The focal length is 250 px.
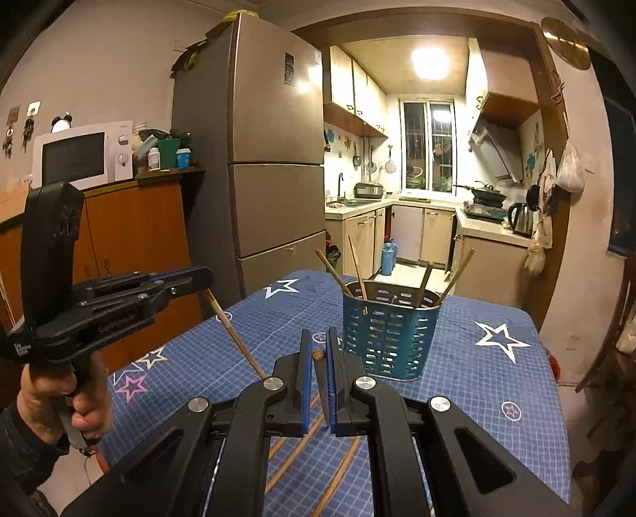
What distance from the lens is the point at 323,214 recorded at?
1.253 metres

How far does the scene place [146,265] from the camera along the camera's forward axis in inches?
30.02

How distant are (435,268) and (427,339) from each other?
2.774m

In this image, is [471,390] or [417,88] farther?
[417,88]

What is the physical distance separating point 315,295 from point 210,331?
297 mm

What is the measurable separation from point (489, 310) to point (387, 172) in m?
2.984

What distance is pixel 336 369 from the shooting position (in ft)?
0.293

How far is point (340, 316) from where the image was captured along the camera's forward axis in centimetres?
56.0

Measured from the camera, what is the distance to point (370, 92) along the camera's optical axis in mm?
2128

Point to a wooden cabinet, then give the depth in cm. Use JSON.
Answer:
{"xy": [130, 239], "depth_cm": 68.8}

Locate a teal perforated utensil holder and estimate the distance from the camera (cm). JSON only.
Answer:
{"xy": [391, 331], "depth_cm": 33.6}

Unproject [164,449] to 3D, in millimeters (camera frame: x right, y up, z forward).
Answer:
(-44, -52, 46)

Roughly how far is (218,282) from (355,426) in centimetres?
104.6

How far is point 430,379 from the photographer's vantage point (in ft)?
1.151

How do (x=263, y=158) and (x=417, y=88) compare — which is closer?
(x=263, y=158)

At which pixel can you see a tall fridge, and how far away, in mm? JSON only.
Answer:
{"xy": [273, 167], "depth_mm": 896}

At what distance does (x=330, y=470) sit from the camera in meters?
0.218

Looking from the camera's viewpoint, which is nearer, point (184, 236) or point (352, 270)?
point (184, 236)

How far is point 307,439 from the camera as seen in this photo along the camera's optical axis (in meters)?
0.262

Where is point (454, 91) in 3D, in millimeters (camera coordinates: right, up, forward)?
(1733, 2257, 2096)
